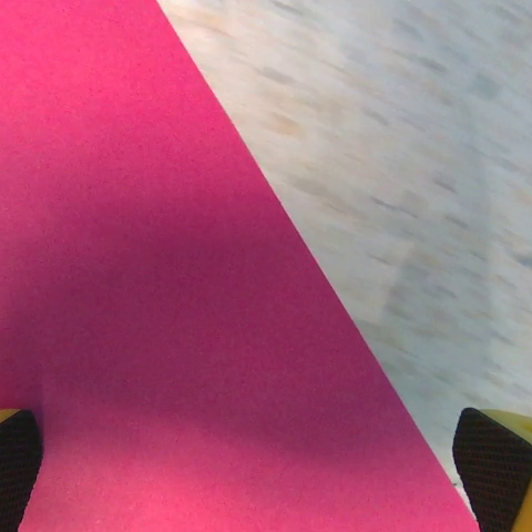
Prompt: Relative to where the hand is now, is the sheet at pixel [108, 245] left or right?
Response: From what I can see, left.

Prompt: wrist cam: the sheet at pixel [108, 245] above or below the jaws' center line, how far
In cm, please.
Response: Should be 3.5 cm up.

